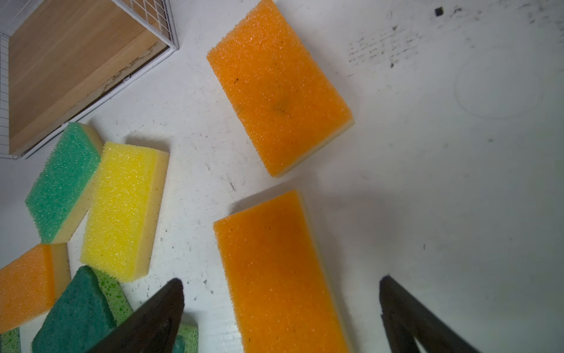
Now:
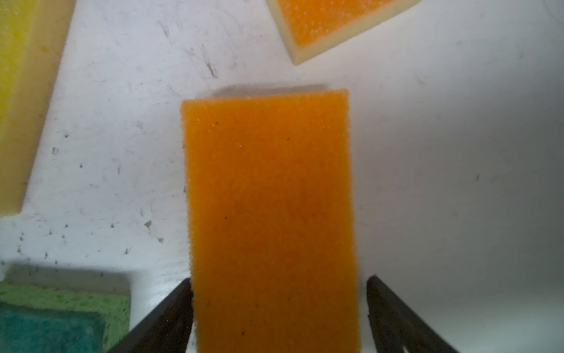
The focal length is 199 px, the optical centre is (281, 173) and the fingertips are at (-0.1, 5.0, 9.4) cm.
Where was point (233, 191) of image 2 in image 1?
[248, 267]
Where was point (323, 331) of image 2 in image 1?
out of view
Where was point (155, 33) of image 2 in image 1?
[204, 170]
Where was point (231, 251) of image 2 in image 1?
[254, 305]
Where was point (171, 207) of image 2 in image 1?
[216, 271]
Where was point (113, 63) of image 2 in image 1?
[185, 188]
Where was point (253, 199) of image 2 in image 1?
[259, 269]
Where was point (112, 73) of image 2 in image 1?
[185, 194]
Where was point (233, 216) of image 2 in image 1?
[251, 281]
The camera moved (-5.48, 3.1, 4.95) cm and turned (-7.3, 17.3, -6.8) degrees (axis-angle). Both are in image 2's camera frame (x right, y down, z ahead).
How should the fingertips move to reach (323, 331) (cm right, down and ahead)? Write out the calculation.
Same point in image 1: out of view, so can't triangulate
Depth by eye ~ 8.0 cm
Right of the camera ~ 1.7 cm
Down from the camera ~ 6.0 cm
Offset = (right, down, depth) - fingertips = (1.7, 6.0, 8.0) - (-0.1, 5.0, 9.4) = (1.8, 1.0, -1.4) cm
If I closed now, would that point be between the fingertips? yes
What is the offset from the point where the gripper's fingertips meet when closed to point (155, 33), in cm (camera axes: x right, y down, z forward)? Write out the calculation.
Same point in image 1: (204, 170)
Lens distortion: small, but non-square pixels can throw off triangulation
Depth by eye ~ 10.0 cm
Right of the camera ~ -6.3 cm
Down from the camera ~ -6.6 cm
Offset = (right, down, depth) - fingertips = (-6.3, -6.6, 10.0) - (-0.1, 5.0, 9.4) = (-6.2, -11.6, 0.6) cm
If I closed now, would that point be between the fingertips? no
